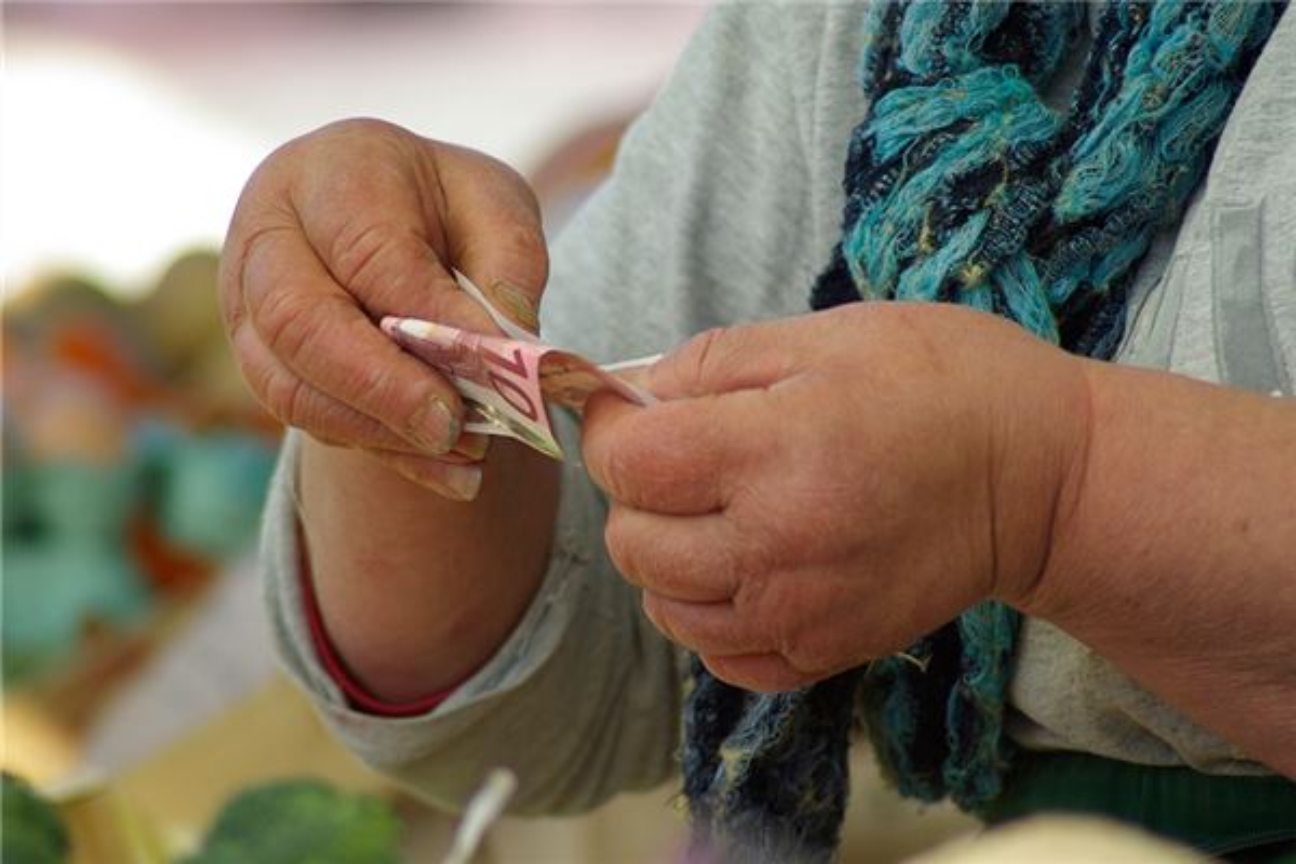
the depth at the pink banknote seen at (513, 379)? 65.3 cm
